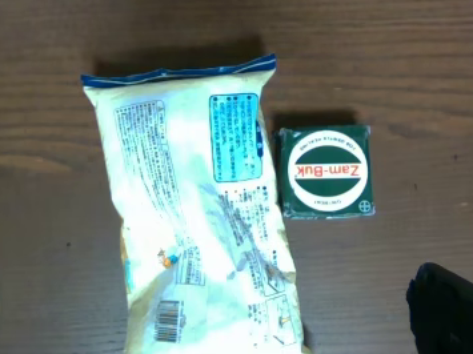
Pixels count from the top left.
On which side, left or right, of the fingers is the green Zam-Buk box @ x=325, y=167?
Right for the green Zam-Buk box @ x=325, y=167.
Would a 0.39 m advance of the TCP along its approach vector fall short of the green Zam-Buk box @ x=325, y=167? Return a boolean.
false
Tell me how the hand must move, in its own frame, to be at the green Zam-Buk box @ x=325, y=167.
It's 0.088 m right, 0.078 m down and 0.188 m forward.
